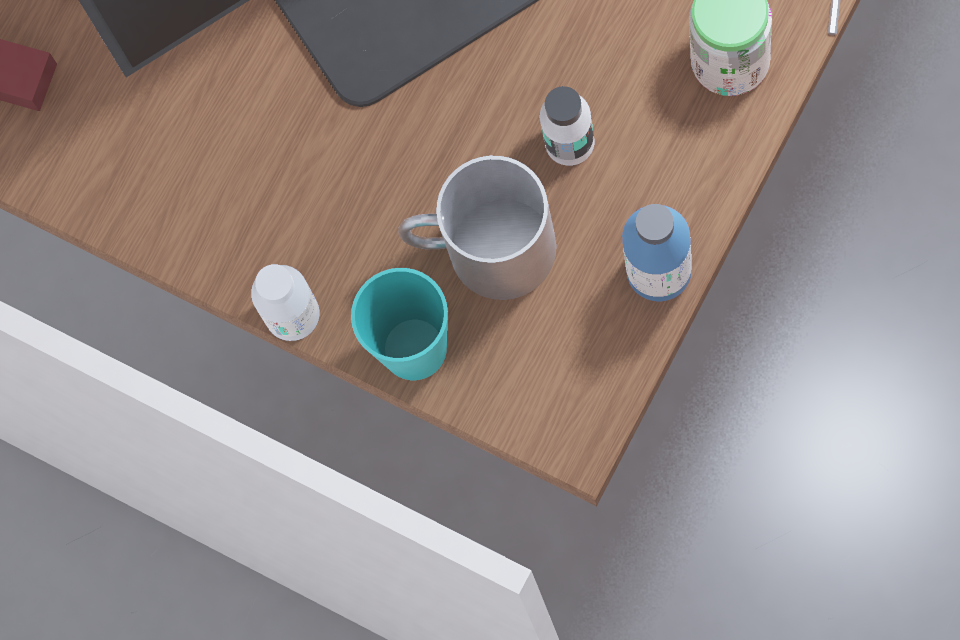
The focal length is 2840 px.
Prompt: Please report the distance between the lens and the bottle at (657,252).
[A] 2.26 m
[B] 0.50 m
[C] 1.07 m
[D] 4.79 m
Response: [A]

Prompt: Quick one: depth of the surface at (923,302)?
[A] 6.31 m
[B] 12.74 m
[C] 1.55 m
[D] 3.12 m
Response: [D]

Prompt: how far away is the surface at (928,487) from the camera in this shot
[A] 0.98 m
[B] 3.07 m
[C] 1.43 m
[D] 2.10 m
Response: [B]

